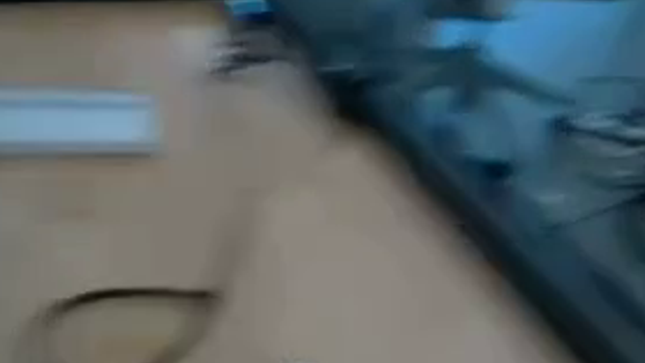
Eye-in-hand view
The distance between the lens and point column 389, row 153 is 48.6 centimetres.
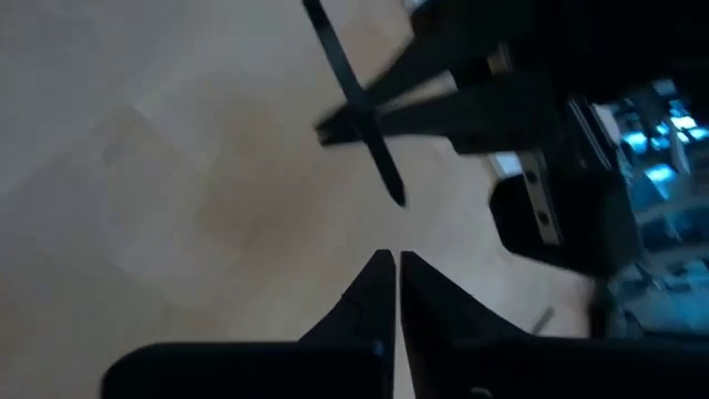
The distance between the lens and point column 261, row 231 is 20.1 centimetres.
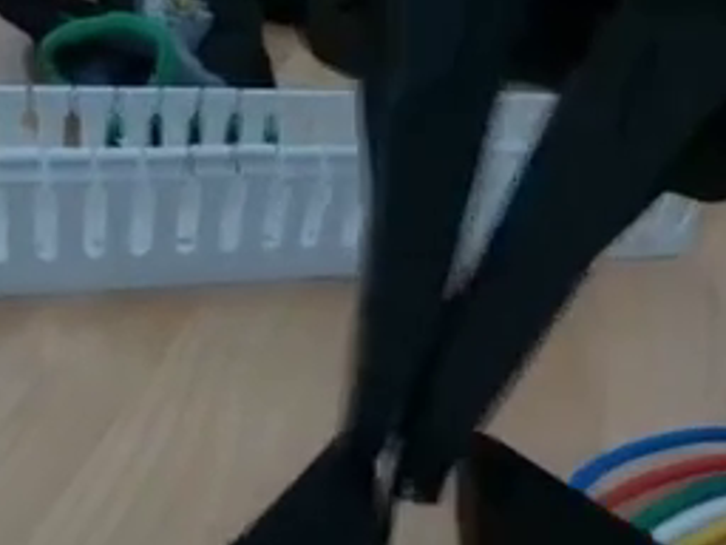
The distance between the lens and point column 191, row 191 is 27.9 centimetres.
